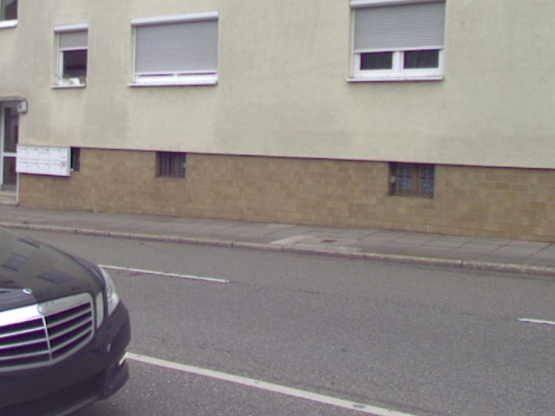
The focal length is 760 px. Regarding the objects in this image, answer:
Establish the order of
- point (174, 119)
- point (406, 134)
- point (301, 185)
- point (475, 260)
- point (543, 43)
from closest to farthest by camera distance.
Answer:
point (475, 260)
point (543, 43)
point (406, 134)
point (301, 185)
point (174, 119)

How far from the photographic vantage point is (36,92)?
1711cm

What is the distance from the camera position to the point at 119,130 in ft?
52.3

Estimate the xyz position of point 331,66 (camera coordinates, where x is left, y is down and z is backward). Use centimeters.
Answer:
(-91, -241, -1354)

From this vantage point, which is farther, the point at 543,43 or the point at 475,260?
the point at 543,43

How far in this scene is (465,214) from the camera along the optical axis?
1275cm

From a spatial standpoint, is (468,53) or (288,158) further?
(288,158)

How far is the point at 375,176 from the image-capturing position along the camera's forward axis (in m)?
13.4

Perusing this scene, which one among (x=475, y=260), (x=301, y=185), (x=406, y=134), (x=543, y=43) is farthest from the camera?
(x=301, y=185)

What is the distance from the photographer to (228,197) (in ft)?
48.6

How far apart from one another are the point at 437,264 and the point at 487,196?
7.91 ft

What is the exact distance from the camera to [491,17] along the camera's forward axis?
40.3ft

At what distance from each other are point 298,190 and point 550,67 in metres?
4.51

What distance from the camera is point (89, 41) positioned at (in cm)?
1621

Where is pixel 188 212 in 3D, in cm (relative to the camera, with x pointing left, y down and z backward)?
(178, 8, -1528)

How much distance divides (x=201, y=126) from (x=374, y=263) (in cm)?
544

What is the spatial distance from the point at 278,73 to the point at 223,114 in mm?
1378

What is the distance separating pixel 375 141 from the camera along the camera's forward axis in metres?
13.3

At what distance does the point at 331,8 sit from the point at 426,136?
273cm

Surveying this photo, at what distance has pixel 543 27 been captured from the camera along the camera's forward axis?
39.3 ft

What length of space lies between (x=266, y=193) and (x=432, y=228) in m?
3.06

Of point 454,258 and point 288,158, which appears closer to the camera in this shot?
point 454,258

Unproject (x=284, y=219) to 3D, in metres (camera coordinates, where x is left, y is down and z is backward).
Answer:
(-0.09, 0.19, -14.25)
